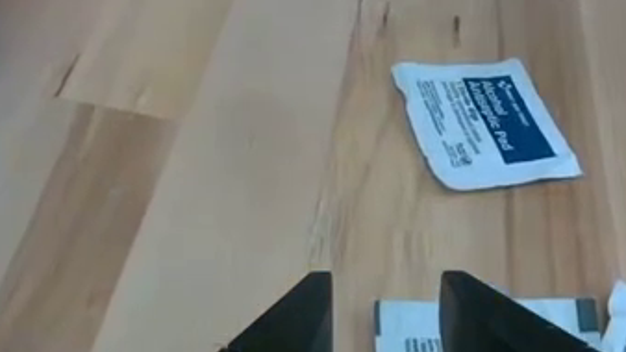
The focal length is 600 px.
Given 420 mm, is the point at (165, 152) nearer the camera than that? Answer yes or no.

Yes.

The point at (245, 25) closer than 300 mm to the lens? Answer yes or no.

Yes.

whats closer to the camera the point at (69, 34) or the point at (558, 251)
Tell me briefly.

The point at (558, 251), it seems.

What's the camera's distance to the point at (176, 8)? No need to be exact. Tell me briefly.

Around 213 mm.

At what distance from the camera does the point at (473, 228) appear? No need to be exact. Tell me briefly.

That's 169 mm.

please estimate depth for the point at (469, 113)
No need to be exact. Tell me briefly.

Close to 196 mm.

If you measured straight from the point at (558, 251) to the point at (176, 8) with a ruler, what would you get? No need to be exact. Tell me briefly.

That's roughly 149 mm.

